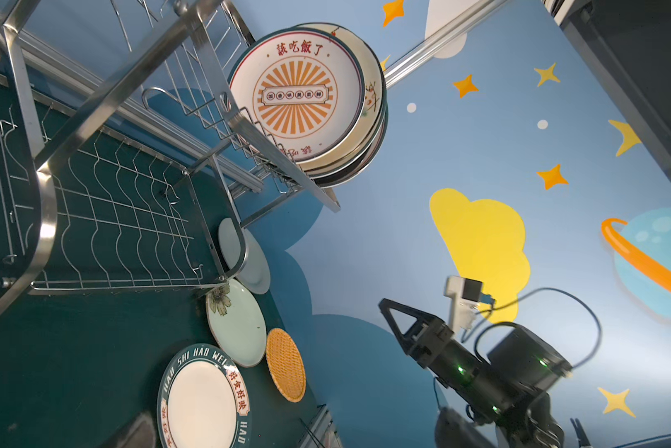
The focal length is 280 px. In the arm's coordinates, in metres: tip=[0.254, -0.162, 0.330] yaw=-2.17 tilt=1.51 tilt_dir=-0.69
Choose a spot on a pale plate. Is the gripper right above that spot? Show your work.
Pale plate: at (296, 80)
Going straight down, the gripper lands: below the picture
Offset right in the picture ≈ -0.063 m
Offset up in the picture ≈ 0.372 m
Picture right, in the arm's axes = (cos(yaw), sin(yaw)) = (cos(-2.17), sin(-2.17)) = (-0.564, -0.826)
Picture up, in the arm's axes = (-sin(yaw), cos(yaw)) = (0.826, -0.564)
Move = offset right × picture right + offset up × picture up = -0.063 × (-0.564, -0.826) + 0.372 × (0.826, -0.564) = (0.343, -0.158) m
Goal = tip + move = (0.254, -0.162) + (0.343, -0.158) = (0.597, -0.320) m
Distance to move = √(0.343² + (-0.158)²) = 0.378 m
Lined up (within 0.02 m)? 0.378 ≥ 0.02, so no
